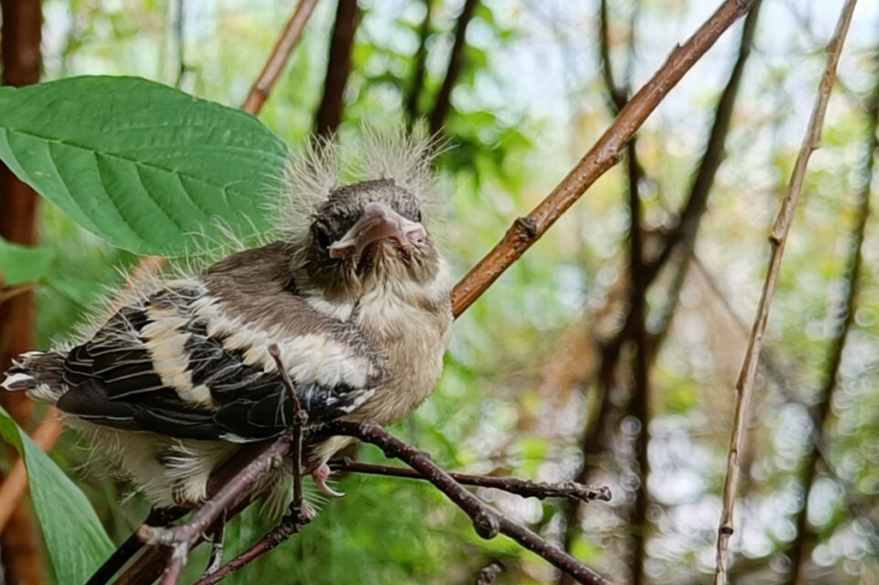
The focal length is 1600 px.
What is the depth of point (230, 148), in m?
0.284
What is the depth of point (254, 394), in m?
0.262
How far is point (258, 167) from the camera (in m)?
0.284
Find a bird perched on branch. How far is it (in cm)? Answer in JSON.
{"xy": [256, 305], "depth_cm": 28.0}
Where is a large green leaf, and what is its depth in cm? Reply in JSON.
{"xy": [127, 156], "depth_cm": 28.1}
